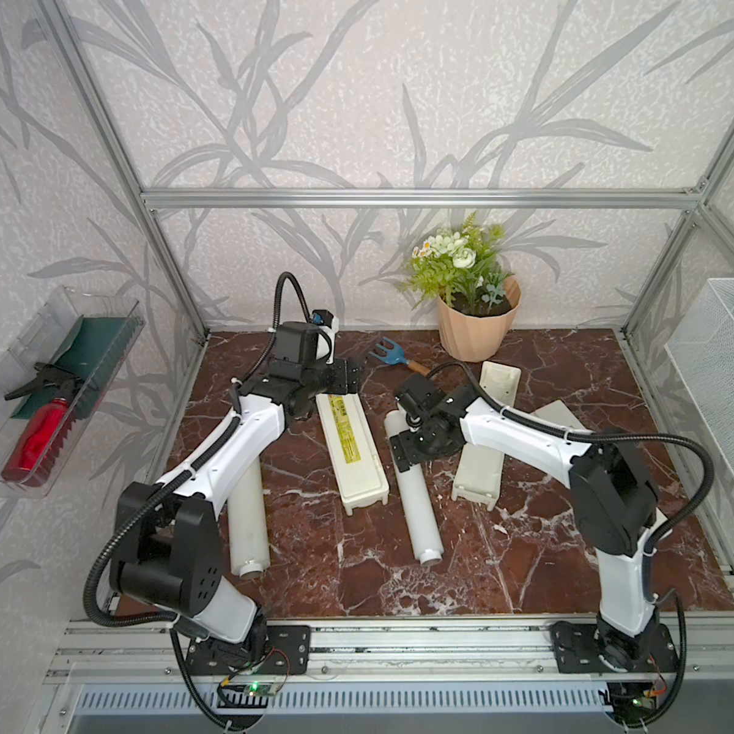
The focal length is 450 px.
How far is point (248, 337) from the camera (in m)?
1.22
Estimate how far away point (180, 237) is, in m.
1.04
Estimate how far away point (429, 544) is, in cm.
83.2
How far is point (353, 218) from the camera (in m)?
1.02
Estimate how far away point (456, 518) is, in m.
0.90
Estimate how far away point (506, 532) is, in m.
0.88
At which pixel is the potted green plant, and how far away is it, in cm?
(461, 268), 93.3 cm
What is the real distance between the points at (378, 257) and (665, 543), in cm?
86.4
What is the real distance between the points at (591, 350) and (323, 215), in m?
0.76
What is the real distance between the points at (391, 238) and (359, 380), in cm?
42.7
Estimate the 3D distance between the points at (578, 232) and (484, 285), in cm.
25.1
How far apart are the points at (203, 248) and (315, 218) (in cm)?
28.6
